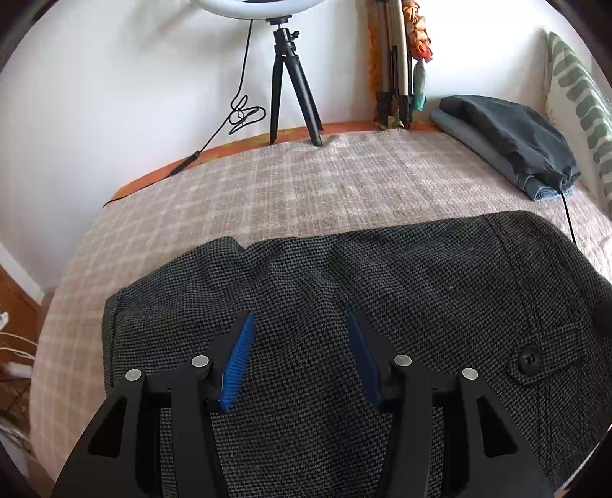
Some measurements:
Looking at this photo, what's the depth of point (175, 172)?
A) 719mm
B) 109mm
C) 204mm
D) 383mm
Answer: D) 383mm
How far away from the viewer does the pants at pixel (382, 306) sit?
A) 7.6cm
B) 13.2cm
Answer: B) 13.2cm
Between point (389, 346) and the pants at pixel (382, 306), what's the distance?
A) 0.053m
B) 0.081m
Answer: A) 0.053m
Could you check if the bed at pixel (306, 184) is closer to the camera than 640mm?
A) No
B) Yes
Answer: B) Yes
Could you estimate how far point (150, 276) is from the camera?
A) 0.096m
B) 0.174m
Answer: B) 0.174m
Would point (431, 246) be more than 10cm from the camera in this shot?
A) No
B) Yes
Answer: B) Yes
